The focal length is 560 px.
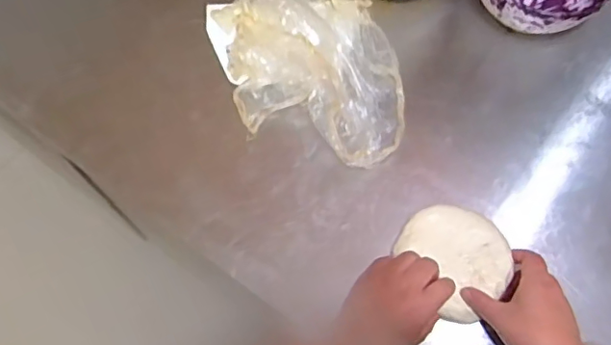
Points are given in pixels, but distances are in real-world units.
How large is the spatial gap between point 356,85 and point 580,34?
1.070 feet

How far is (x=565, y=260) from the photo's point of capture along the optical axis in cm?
60.8

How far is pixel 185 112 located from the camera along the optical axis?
2.283 feet

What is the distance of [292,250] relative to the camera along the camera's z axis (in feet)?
2.06

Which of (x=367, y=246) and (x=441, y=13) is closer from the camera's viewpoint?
(x=367, y=246)

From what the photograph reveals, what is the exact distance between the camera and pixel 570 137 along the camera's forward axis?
0.67 meters

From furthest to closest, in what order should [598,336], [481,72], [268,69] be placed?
[481,72] → [268,69] → [598,336]

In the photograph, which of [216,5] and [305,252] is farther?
[216,5]

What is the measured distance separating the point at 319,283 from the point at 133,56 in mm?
393

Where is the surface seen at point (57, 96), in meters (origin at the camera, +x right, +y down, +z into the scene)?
(-0.306, -0.093, 0.727)

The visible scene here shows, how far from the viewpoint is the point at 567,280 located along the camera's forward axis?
0.60 m

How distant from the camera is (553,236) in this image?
616 mm

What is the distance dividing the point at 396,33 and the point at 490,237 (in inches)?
12.73

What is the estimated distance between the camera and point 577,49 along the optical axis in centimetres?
73.0

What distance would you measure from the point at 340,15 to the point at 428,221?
299mm

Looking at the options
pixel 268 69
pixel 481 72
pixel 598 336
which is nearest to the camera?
pixel 598 336

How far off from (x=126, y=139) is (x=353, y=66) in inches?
11.01

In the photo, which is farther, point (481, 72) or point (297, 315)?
point (481, 72)

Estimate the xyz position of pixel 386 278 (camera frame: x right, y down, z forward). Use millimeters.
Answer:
(74, 97, 504)

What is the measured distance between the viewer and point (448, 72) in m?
0.74

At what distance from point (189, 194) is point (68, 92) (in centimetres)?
22.4

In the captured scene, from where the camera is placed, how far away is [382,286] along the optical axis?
49.4 cm

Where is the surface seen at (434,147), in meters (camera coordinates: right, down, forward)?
(0.154, -0.029, 0.659)
